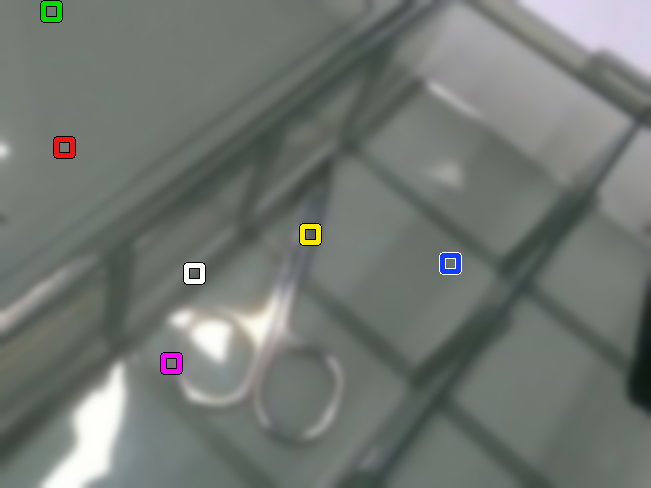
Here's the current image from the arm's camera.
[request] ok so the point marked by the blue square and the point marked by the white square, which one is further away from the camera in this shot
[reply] The point marked by the blue square is further away.
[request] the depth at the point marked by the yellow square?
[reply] 20.6 cm or so.
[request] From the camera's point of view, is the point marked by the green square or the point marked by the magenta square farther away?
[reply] The point marked by the green square is the farther one.
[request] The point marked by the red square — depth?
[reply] Looks like 19.4 cm.
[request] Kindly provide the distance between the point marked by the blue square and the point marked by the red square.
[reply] approx 11.5 cm
